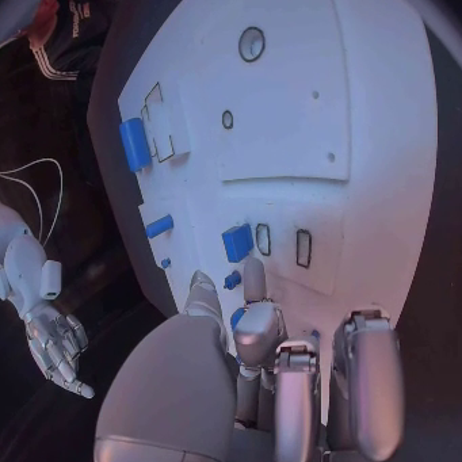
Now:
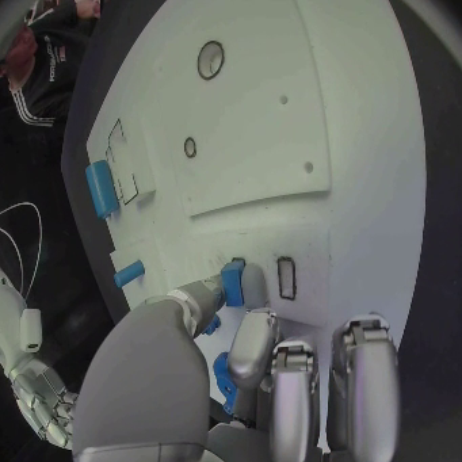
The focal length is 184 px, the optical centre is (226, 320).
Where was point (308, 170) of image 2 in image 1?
[330, 159]
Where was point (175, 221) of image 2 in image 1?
[207, 183]
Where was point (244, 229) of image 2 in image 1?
[271, 200]
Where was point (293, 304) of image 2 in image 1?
[306, 271]
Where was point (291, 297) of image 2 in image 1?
[306, 265]
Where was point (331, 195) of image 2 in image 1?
[349, 184]
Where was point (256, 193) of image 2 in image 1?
[284, 170]
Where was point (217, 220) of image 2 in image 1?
[247, 187]
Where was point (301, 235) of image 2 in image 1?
[319, 213]
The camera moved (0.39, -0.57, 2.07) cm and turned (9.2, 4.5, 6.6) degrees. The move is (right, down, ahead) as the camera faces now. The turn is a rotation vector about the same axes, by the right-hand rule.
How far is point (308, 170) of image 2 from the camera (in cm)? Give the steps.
In image 1: (330, 159)
Lens distortion: too large to triangulate
Depth ~ 7.6 cm
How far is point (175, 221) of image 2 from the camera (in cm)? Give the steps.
In image 1: (207, 183)
Lens distortion: too large to triangulate
Depth ~ 16.2 cm
